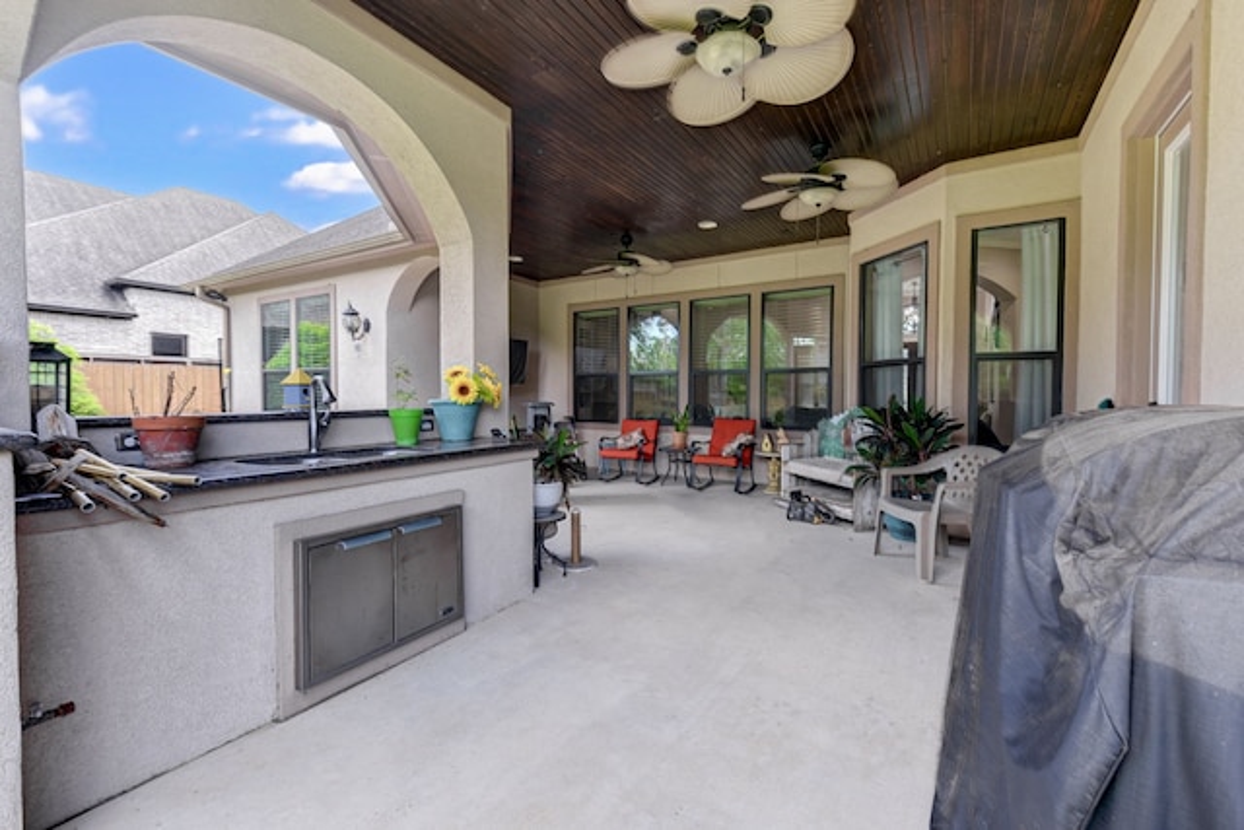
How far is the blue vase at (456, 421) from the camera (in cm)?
324.2
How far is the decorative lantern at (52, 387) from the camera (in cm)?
192.3
